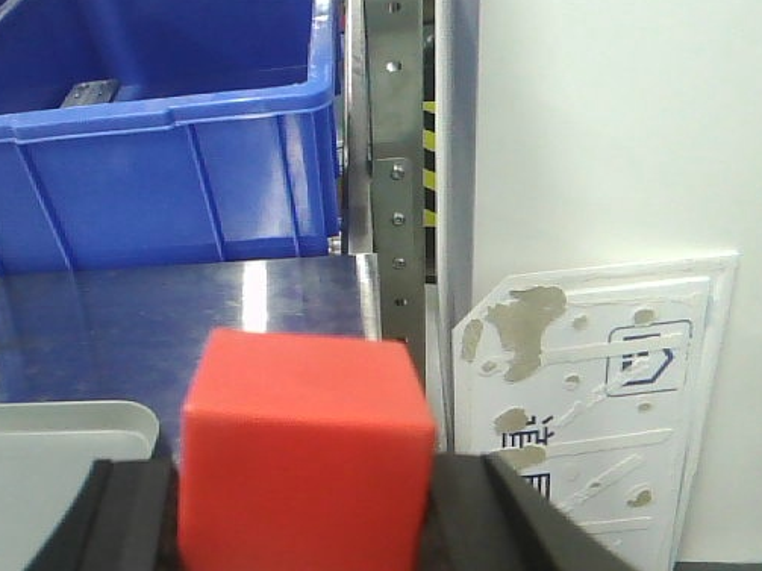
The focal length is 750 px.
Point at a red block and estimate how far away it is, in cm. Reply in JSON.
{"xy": [311, 435], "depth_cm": 9.6}
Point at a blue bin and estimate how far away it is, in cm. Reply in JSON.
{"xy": [206, 162], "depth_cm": 57.5}
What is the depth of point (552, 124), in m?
0.771
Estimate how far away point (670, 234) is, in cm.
81.6
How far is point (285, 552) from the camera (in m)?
0.102
